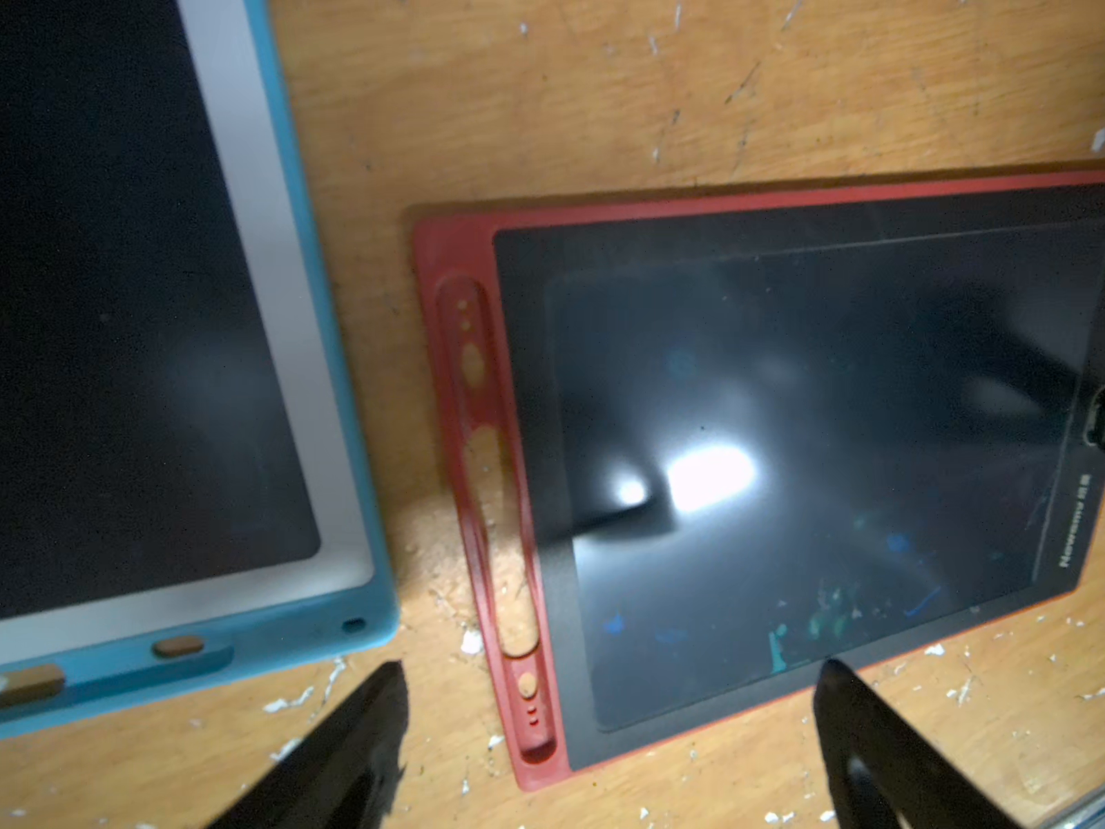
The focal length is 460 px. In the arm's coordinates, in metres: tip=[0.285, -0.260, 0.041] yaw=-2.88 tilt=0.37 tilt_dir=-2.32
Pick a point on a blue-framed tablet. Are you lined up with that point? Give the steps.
Blue-framed tablet: pixel (150, 502)
Where the gripper would land: (565, 596)
Offset right in the image ≈ -0.080 m
Offset up in the image ≈ 0.037 m
Image right, in the arm's axes = (cos(yaw), sin(yaw)) = (cos(-2.88), sin(-2.88)) = (-0.966, -0.259)
Image up, in the arm's axes = (-sin(yaw), cos(yaw)) = (0.259, -0.966)
Move = offset right * image right + offset up * image up = -0.080 * (-0.966, -0.259) + 0.037 * (0.259, -0.966) = (0.087, -0.015) m
Target = tip + move = (0.285, -0.260) + (0.087, -0.015) = (0.372, -0.275) m
Distance to move = sqrt(0.087^2 + (-0.015)^2) = 0.088 m
Lined up (within 0.02 m)? 0.088 >= 0.02, so no
